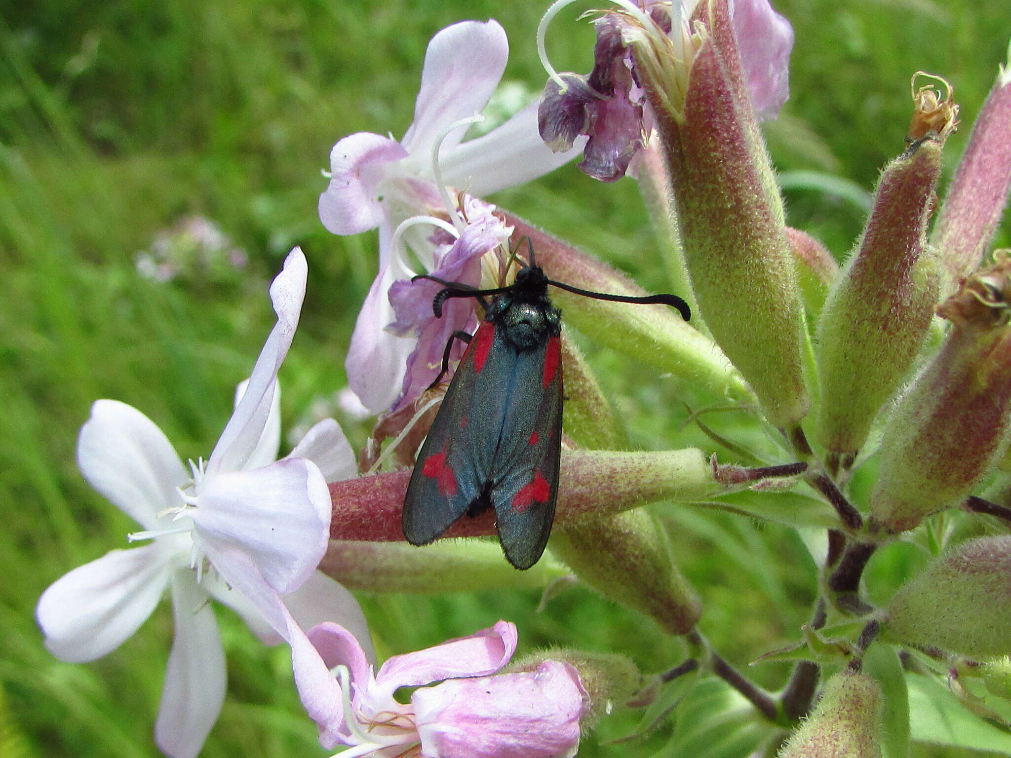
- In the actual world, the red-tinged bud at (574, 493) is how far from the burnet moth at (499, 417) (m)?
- 0.006 meters
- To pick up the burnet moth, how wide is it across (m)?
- 0.007 meters
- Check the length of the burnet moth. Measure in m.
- 0.017 meters
